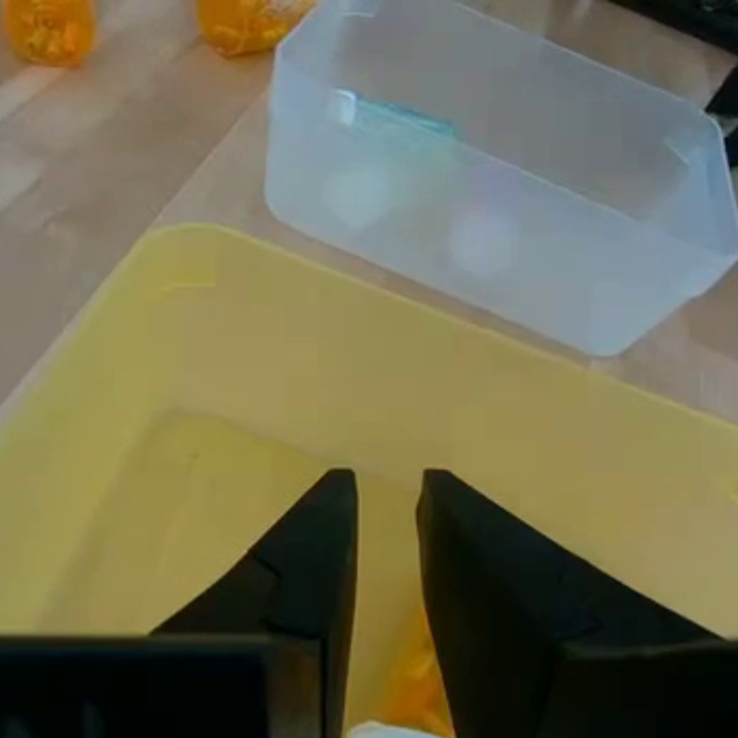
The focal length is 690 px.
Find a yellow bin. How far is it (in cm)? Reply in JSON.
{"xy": [248, 371], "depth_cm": 21.2}
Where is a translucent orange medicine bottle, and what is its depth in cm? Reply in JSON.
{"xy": [47, 43], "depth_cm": 31.2}
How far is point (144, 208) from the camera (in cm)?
27.9
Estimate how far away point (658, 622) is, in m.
0.06
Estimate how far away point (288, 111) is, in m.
0.26
